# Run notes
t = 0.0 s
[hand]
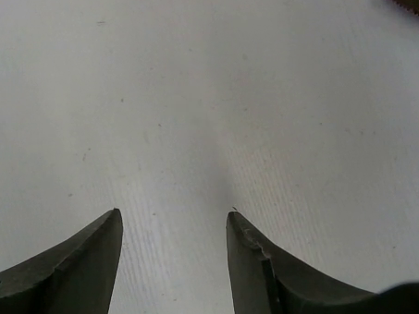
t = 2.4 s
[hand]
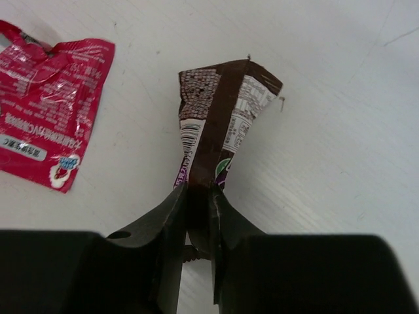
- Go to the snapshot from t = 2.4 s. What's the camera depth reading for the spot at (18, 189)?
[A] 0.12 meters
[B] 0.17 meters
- B
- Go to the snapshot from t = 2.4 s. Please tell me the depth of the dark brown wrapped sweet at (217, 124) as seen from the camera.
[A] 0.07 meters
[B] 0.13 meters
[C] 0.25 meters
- B
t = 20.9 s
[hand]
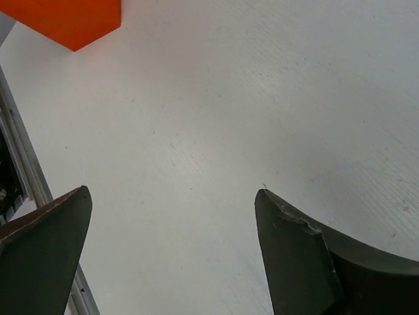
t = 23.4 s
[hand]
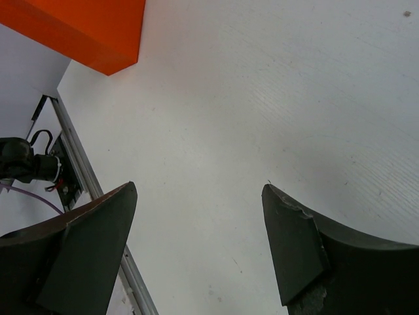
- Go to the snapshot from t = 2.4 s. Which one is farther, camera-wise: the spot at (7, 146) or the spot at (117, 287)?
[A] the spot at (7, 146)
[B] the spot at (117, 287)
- A
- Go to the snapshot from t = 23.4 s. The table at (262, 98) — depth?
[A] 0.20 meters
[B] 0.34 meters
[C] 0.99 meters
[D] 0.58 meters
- B
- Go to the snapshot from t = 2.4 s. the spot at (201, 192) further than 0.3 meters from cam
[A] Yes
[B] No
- B
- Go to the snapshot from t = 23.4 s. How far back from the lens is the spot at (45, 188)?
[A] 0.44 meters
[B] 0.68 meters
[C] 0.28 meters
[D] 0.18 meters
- B
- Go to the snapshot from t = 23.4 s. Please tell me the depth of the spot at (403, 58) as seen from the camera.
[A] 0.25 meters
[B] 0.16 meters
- A
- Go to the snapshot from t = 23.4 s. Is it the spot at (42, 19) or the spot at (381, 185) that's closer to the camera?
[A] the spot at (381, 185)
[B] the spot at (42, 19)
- A
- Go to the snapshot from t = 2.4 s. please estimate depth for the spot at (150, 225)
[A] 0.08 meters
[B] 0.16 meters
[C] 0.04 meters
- A
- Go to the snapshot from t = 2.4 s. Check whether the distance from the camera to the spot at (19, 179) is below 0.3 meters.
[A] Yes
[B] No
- A
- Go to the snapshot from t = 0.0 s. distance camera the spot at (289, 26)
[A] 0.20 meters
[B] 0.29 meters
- B
